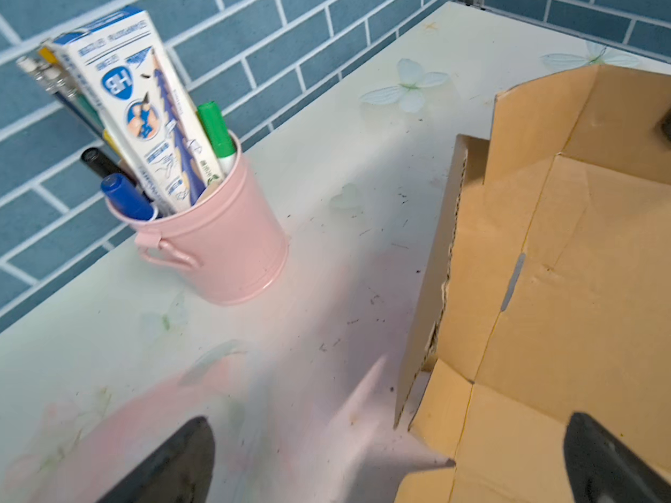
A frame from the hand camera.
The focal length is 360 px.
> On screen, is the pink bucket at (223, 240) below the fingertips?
no
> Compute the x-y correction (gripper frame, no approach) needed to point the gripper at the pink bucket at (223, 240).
12.0 cm left, 4.6 cm down
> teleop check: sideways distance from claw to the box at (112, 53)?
15.2 cm left
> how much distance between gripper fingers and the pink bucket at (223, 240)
21.9 cm
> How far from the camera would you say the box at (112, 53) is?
20.5 cm
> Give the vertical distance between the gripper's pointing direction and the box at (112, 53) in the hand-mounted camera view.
7.7 cm up
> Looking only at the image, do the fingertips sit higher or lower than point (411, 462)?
higher
